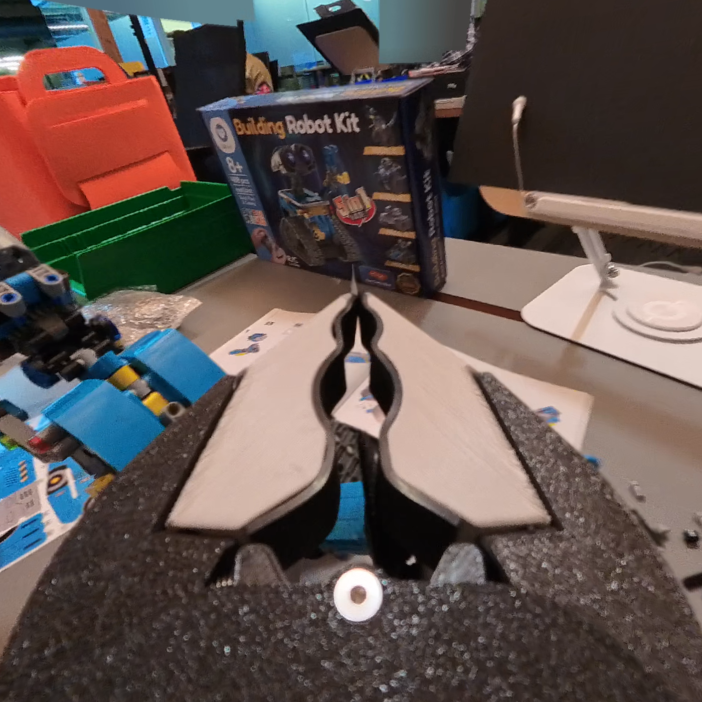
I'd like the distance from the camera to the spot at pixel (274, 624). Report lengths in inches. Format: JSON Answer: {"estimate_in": 2.0}
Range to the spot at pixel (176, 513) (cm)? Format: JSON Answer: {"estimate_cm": 6.7}
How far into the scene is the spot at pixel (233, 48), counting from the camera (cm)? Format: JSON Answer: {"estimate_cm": 113.4}
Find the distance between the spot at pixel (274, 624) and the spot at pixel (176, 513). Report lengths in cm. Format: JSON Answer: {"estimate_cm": 2.7}
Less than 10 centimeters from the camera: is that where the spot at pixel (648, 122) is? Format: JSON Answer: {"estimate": false}
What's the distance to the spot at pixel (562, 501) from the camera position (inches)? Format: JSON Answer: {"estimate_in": 2.6}
